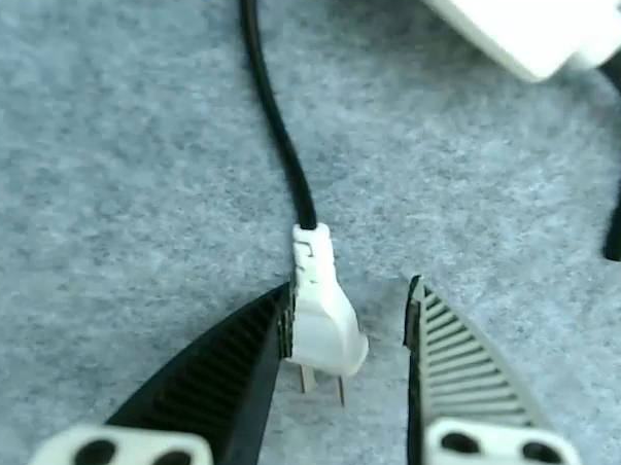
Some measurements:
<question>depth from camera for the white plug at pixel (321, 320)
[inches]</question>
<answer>5.0 inches</answer>
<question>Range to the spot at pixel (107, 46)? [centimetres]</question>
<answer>9.2 centimetres</answer>
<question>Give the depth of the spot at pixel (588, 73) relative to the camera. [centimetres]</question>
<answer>10.1 centimetres</answer>
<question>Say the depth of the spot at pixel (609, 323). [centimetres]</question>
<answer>14.3 centimetres</answer>
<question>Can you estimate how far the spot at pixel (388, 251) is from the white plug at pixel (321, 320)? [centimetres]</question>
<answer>2.6 centimetres</answer>
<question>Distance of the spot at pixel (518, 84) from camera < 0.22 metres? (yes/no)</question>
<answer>Yes</answer>
